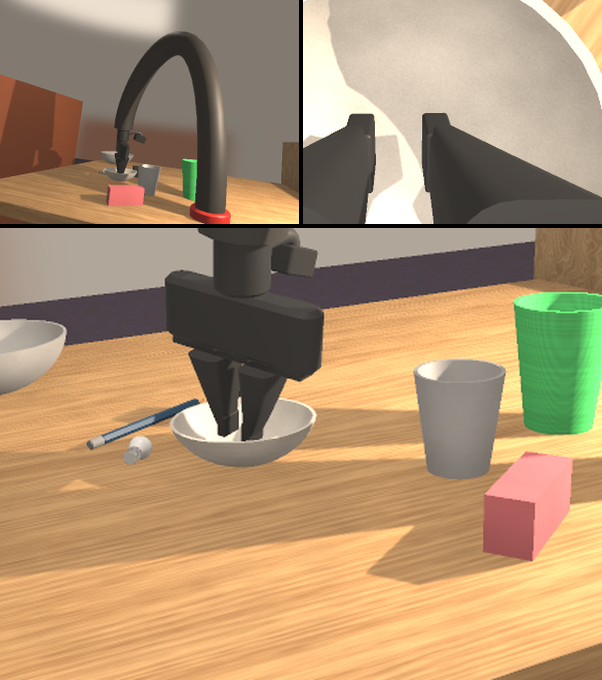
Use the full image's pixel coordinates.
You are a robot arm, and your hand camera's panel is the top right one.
Is the bowl located at 412,67 or point 544,197 the nearer one?
1) point 544,197
2) the bowl located at 412,67
1) point 544,197
Which is the closer of the two, point 421,11 or point 412,126?
1) point 421,11
2) point 412,126
1) point 421,11
how far away is point 416,220 from the camera in this shot
1) 15.4 cm
2) 23.0 cm
1) 15.4 cm
Distance of the bowl located at 412,67 relative to point 544,197?
1) 38.1 cm
2) 17.9 cm
3) 8.4 cm
3) 8.4 cm
Please report the distance between the lens and point 391,74.
1) 3.8 cm
2) 2.0 cm
3) 14.0 cm
4) 7.3 cm
3) 14.0 cm
So how far is point 421,11 from point 412,126?
1) 6.8 cm
2) 10.4 cm
3) 4.4 cm
3) 4.4 cm
